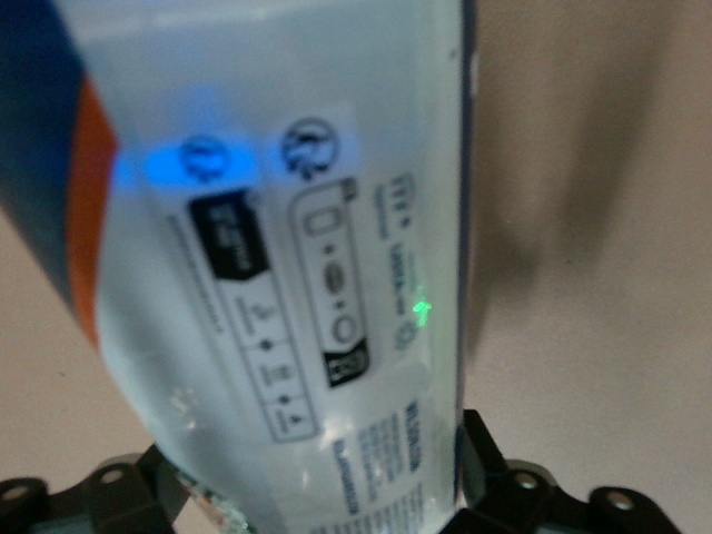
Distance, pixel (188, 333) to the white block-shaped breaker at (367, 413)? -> This image doesn't seem to have a white block-shaped breaker in it.
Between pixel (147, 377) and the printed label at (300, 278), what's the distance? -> That's roughly 0.039 metres.
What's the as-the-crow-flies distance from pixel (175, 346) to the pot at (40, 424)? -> I can't see the pot here.
